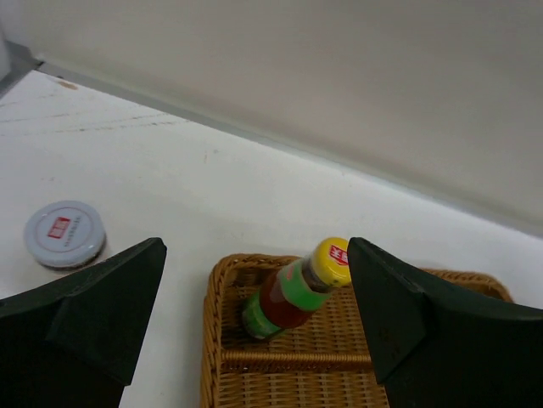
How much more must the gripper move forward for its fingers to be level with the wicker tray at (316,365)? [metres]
It's 0.010 m.
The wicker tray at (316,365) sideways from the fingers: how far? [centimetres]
Best guess: 5.8 cm to the right.
